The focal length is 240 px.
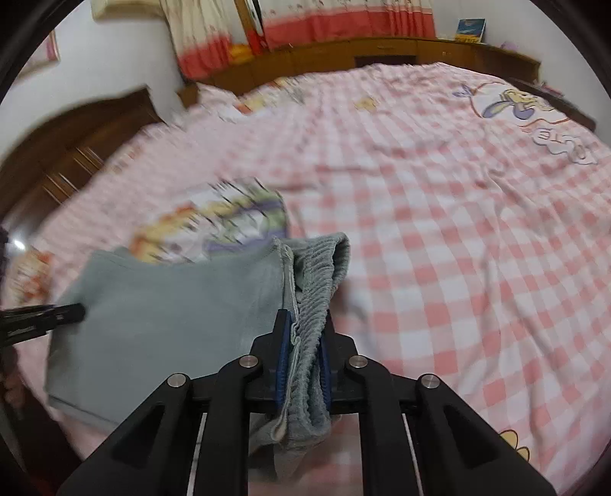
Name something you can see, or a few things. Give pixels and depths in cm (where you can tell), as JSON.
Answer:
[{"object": "wide bed", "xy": [438, 228], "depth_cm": 18.3}, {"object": "blue book", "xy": [471, 29]}, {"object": "ribbed waistband", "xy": [320, 275], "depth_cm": 14.2}, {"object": "dark wooden headboard", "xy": [120, 122]}, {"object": "wooden cabinet", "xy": [76, 152]}]

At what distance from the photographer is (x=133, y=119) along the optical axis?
1098 mm

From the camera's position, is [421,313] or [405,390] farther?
[421,313]

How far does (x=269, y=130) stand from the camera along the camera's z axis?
419mm

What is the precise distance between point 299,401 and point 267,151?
37.1 centimetres

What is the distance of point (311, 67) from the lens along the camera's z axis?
1543 mm

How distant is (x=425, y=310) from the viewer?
0.14 metres

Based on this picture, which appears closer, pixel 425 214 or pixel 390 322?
pixel 390 322

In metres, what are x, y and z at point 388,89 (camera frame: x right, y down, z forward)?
(0.186, -0.377, 0.409)

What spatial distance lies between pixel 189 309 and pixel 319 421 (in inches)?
6.08

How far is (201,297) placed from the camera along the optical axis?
0.626ft

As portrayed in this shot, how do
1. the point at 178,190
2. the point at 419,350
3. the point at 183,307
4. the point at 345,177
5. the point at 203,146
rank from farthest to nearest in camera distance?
1. the point at 203,146
2. the point at 178,190
3. the point at 345,177
4. the point at 183,307
5. the point at 419,350

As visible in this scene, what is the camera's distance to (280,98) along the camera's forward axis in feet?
1.93

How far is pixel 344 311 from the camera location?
16.5 centimetres

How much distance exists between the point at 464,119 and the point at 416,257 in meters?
0.36

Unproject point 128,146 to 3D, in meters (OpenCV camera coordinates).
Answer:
(-0.843, -0.526, 0.790)

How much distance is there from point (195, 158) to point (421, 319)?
1.671 feet

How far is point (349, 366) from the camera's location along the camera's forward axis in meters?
0.07
